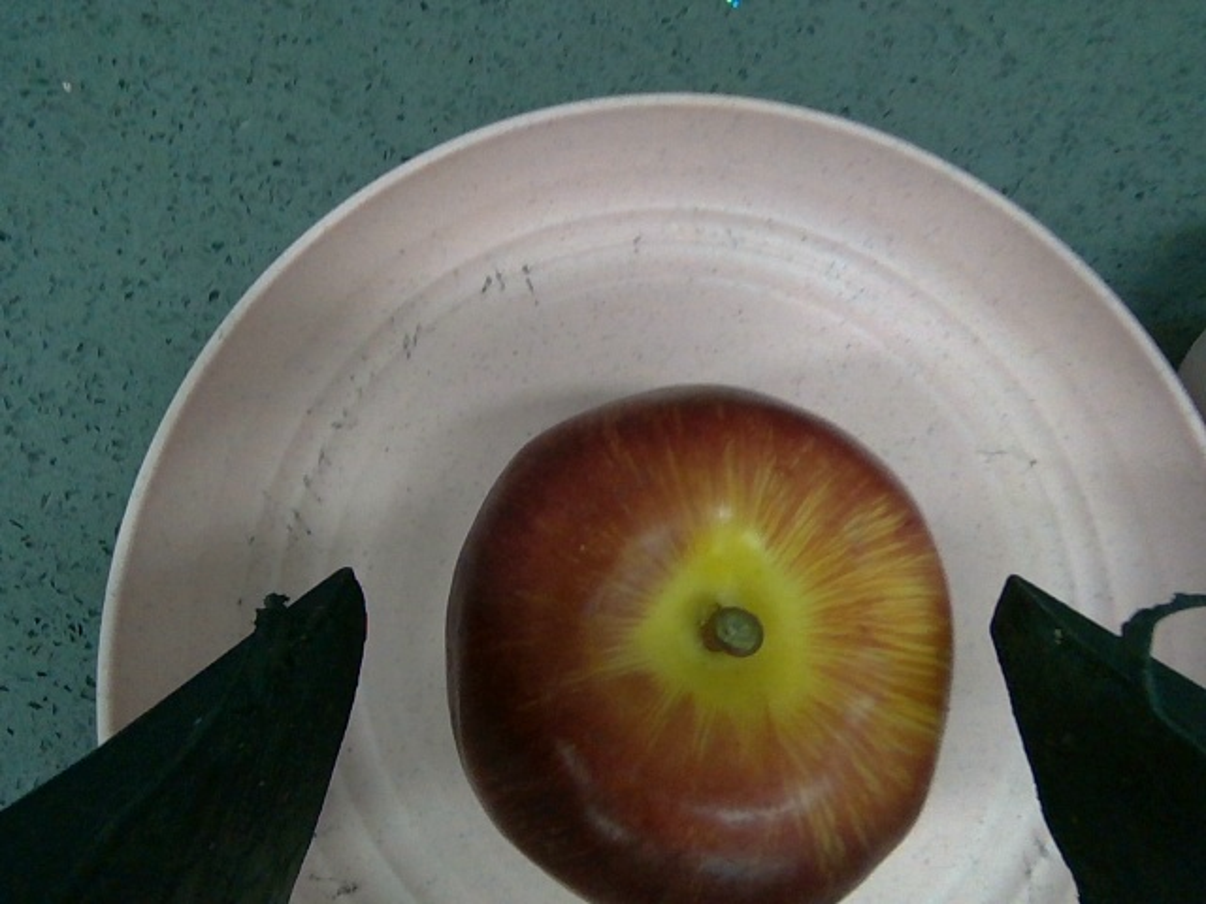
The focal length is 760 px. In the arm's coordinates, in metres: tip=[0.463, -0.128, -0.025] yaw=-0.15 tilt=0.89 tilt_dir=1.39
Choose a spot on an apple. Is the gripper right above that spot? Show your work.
Apple: at (701, 611)
Where the gripper would land: (677, 600)
Offset right in the picture: about 0.001 m
Offset up in the picture: about -0.003 m
Picture right, in the arm's axes = (cos(yaw), sin(yaw)) = (cos(-0.15), sin(-0.15)) = (0.989, -0.149)
Picture up, in the arm's axes = (-sin(yaw), cos(yaw)) = (0.149, 0.989)
Move = offset right * picture right + offset up * picture up = 0.001 * (0.989, -0.149) + (-0.003) * (0.149, 0.989) = (0.001, -0.003) m
Target = tip + move = (0.463, -0.128) + (0.001, -0.003) = (0.464, -0.131) m
Distance to move = sqrt(0.001^2 + (-0.003)^2) = 0.003 m
Lined up (within 0.02 m)? 0.003 < 0.02, so yes
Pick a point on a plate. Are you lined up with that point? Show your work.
Plate: at (579, 255)
Where the gripper would land: (677, 600)
Offset right in the picture: about -0.014 m
Offset up in the picture: about 0.086 m
Picture right, in the arm's axes = (cos(yaw), sin(yaw)) = (cos(-0.15), sin(-0.15)) = (0.989, -0.149)
Picture up, in the arm's axes = (-sin(yaw), cos(yaw)) = (0.149, 0.989)
Move = offset right * picture right + offset up * picture up = -0.014 * (0.989, -0.149) + 0.086 * (0.149, 0.989) = (-0.001, 0.087) m
Target = tip + move = (0.463, -0.128) + (-0.001, 0.087) = (0.462, -0.041) m
Distance to move = sqrt((-0.001)^2 + 0.087^2) = 0.087 m
Lined up (within 0.02 m)? 0.087 >= 0.02, so no
